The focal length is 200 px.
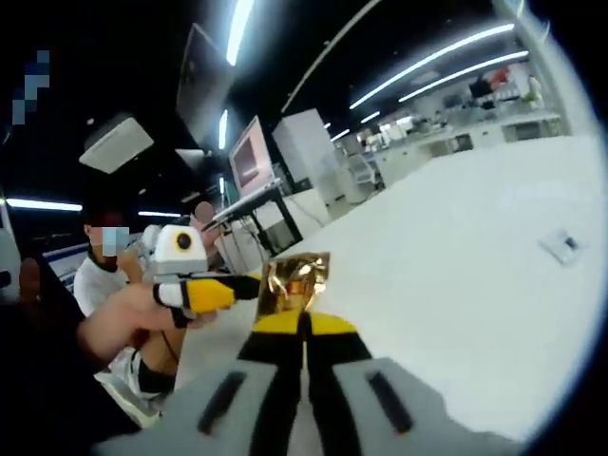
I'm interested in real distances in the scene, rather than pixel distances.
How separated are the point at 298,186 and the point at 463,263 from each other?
5088 mm

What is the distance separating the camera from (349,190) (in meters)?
3.73

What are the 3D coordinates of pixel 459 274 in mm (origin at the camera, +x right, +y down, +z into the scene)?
(167, 53, 161)

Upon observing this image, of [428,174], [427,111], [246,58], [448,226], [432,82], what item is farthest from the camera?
[427,111]

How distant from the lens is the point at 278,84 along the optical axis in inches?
120.15

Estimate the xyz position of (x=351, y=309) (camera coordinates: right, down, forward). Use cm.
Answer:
(5.6, 9.6, 20.9)

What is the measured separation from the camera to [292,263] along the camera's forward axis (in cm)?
14.7

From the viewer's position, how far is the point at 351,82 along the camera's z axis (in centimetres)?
364.5

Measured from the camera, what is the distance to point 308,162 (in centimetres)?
447.7

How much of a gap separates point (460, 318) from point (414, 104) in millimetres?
5528

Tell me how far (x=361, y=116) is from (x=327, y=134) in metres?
1.15

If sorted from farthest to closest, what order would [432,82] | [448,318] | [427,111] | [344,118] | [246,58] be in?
1. [344,118]
2. [427,111]
3. [432,82]
4. [246,58]
5. [448,318]

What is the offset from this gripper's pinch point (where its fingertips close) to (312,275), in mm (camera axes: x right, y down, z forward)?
(-5, -20, 9)

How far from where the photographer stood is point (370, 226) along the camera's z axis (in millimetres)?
424

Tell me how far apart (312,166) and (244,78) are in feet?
8.30

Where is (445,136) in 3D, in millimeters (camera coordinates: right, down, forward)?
(1859, -1161, 1933)

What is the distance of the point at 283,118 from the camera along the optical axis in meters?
4.46

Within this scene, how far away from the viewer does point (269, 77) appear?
2.74 m

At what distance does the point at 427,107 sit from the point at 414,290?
541.8cm

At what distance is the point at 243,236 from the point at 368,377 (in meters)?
1.89

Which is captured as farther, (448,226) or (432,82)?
(432,82)

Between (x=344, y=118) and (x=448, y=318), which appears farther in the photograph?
(x=344, y=118)

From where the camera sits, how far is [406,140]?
158.74 inches

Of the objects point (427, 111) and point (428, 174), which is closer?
point (428, 174)

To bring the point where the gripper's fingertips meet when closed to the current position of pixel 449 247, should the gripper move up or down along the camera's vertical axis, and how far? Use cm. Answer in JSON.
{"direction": "up", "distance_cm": 2.6}

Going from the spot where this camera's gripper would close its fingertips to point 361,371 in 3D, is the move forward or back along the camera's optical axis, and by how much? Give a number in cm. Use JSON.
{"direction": "back", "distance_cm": 7.6}

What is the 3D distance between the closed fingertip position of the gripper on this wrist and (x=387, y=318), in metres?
0.09
